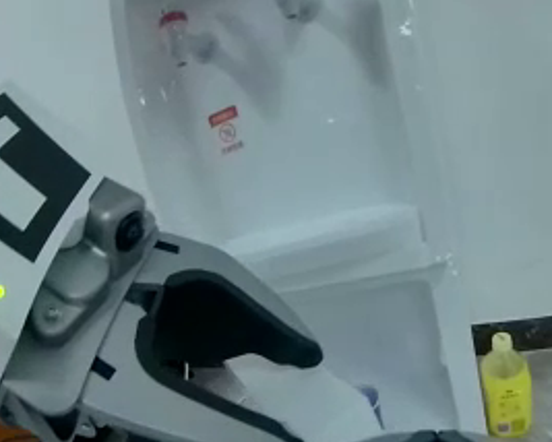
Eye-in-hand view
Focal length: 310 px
Question: Quick one: depth of the spot at (234, 186)? Reply in plain English.
Answer: It's about 35.7 cm away.

Question: how far between the spot at (234, 186) and the spot at (199, 54)
Reply in plain English.
Answer: Estimated: 14.2 cm.

Question: Of the spot at (199, 102) and the spot at (385, 343), which one is farther from the camera? Reply in plain English.
Answer: The spot at (385, 343) is the more distant one.

Question: How distant is the spot at (497, 341) from the spot at (524, 372)? Reply in plain English.
Answer: It's about 7.2 cm.

Question: Range to the spot at (290, 112)? Reply in plain English.
Answer: 31.2 cm, roughly.

Question: What depth would a depth sensor at the camera report for the spot at (497, 341)? Reply in plain English.
Answer: Around 35.3 cm.

